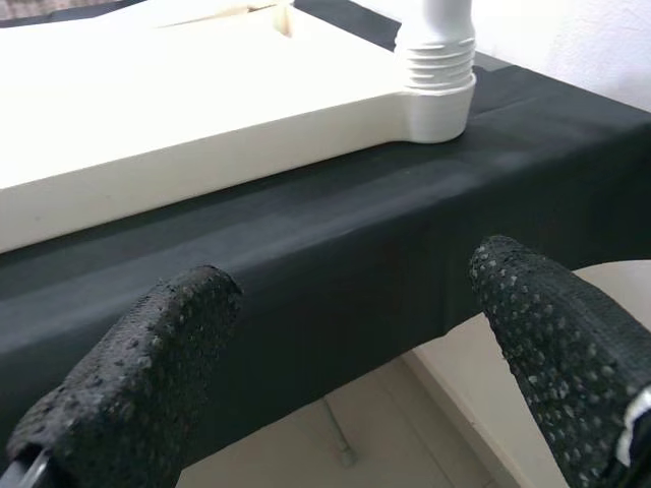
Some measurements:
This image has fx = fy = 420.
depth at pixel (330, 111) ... 24.2cm
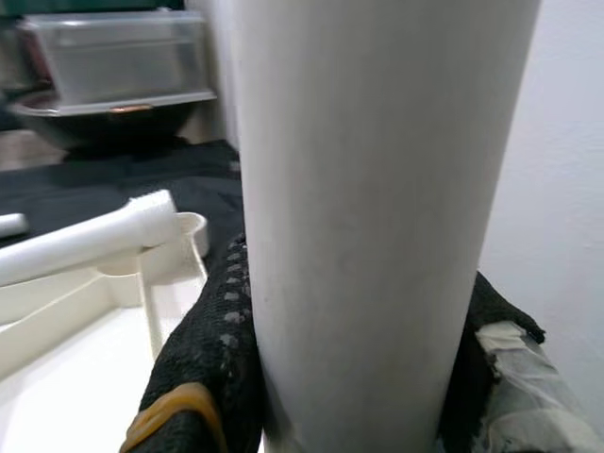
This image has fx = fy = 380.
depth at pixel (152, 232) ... 31.2cm
